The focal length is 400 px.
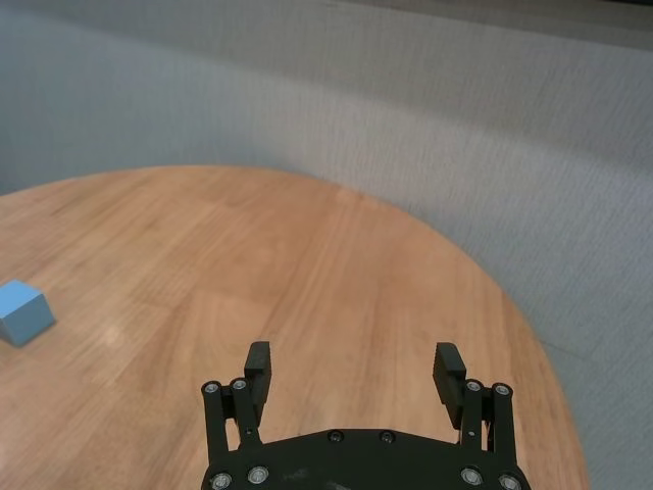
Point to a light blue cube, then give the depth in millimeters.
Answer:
(22,311), 279 millimeters

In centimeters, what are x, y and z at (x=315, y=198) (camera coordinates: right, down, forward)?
(-1.3, -6.0, 49.8)

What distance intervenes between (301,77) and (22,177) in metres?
0.845

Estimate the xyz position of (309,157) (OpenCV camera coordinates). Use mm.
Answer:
(-22, -119, 535)

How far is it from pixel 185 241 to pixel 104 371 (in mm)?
157

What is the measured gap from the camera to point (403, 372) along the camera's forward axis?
0.297 metres

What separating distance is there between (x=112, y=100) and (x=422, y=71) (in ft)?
1.735

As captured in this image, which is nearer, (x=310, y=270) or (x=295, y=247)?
(x=310, y=270)

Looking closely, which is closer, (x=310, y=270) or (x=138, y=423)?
(x=138, y=423)

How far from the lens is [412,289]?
37.4 centimetres

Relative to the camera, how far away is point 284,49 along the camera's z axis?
47.8cm

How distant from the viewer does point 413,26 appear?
39.7cm

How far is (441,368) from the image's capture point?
0.522 ft

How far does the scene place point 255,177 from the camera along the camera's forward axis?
529mm

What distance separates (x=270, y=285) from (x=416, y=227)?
19.4cm

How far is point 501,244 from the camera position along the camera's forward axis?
459 millimetres

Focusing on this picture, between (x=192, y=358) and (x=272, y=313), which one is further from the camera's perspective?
(x=272, y=313)

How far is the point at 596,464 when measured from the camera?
536 mm
